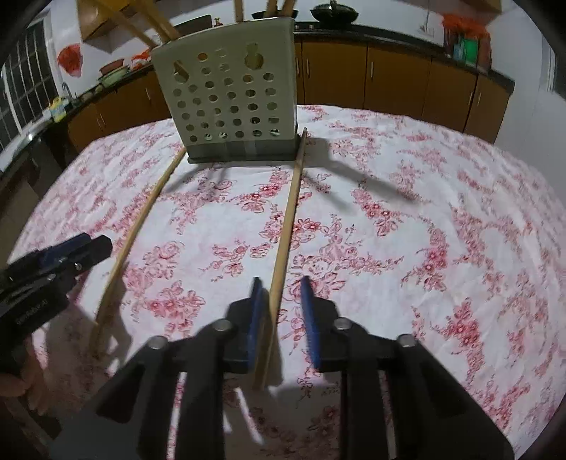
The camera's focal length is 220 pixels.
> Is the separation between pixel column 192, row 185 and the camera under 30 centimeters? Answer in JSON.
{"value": true}
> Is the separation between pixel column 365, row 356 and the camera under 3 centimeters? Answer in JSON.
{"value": false}
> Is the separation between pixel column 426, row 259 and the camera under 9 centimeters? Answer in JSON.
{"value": false}
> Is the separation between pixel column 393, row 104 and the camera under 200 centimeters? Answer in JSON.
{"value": true}
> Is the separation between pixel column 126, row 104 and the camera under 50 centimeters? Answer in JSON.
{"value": false}
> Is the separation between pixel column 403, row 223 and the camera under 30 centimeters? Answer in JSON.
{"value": true}
